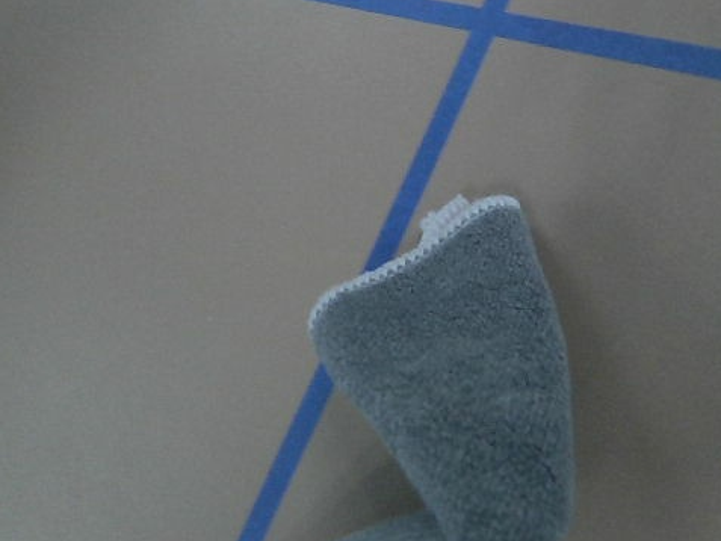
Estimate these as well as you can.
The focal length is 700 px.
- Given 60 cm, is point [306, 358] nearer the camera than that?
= yes
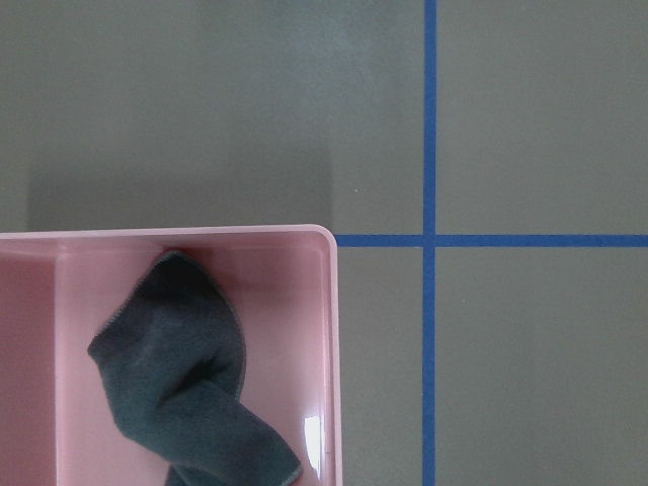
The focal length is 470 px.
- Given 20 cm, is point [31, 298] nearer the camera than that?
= no
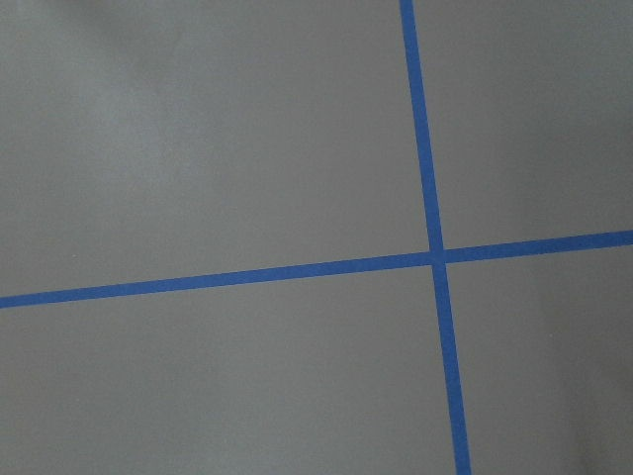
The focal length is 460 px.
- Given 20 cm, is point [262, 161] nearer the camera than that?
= no
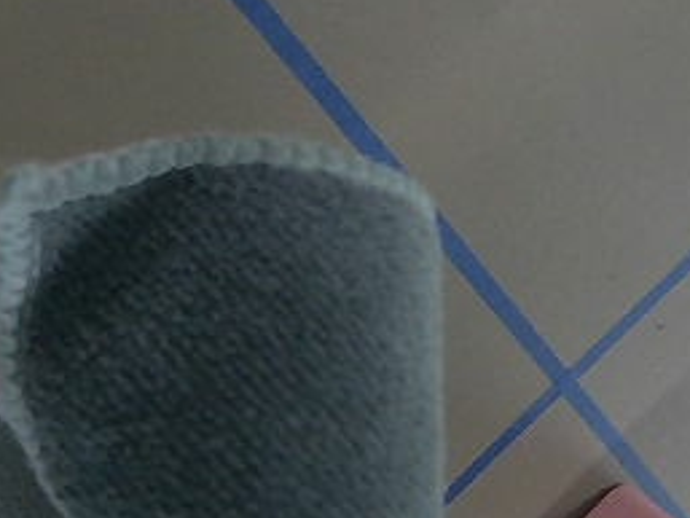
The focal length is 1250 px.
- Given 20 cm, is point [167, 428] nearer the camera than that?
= yes
